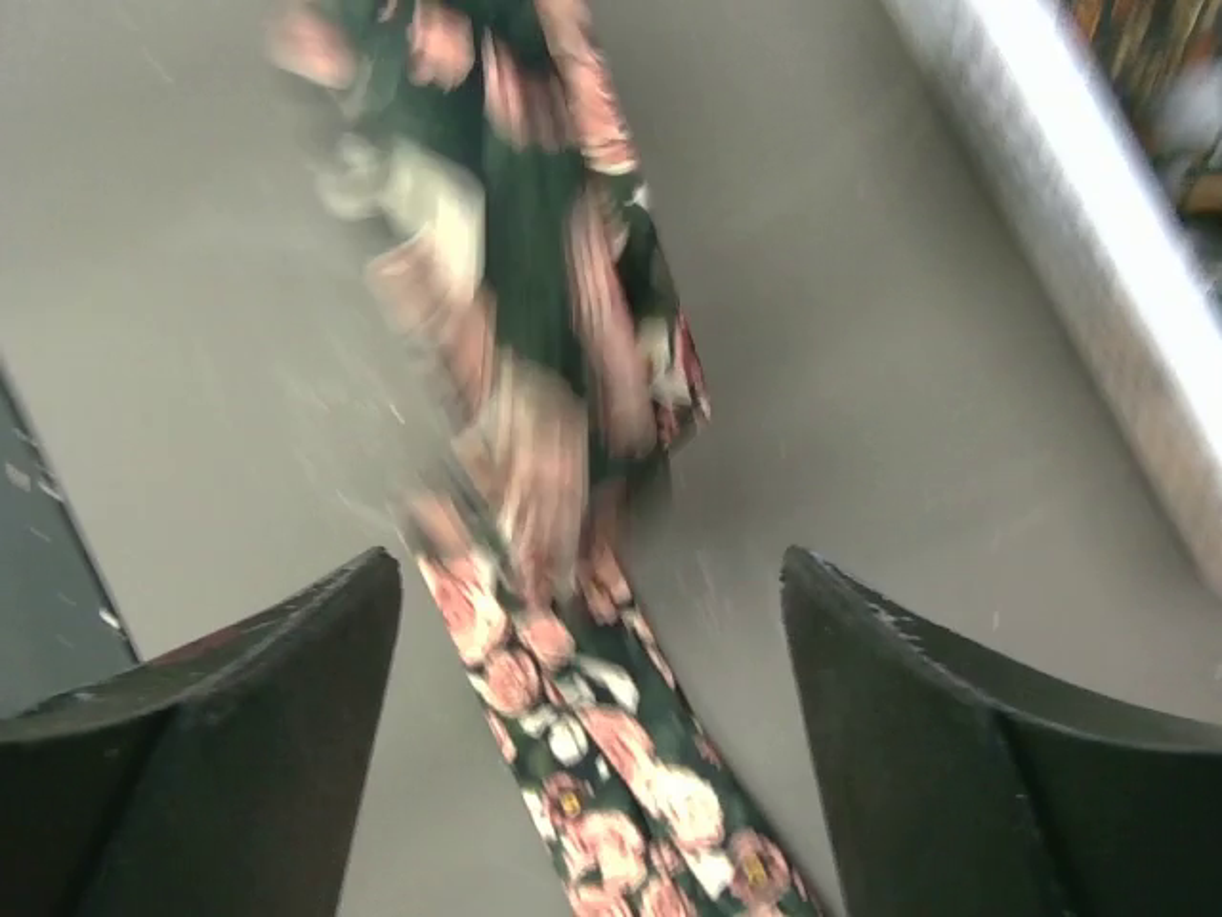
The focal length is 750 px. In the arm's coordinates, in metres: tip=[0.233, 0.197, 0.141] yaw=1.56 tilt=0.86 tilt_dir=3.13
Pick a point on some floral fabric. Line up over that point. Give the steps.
Floral fabric: at (478, 104)
Going straight down, the gripper lands at: (597, 517)
Error right in the image ~ -0.025 m
Error up in the image ~ 0.097 m
Image right, in the arm's axes = (cos(yaw), sin(yaw)) = (cos(1.56), sin(1.56)) = (0.011, 1.000)
Image up, in the arm's axes = (-sin(yaw), cos(yaw)) = (-1.000, 0.011)
Move = error right * image right + error up * image up = -0.025 * (0.011, 1.000) + 0.097 * (-1.000, 0.011) = (-0.097, -0.024) m
Goal = tip + move = (0.233, 0.197) + (-0.097, -0.024) = (0.136, 0.173) m
Length of the move = sqrt((-0.097)**2 + (-0.024)**2) = 0.100 m
Already lined up (within 0.02 m)? 0.100 >= 0.02, so no
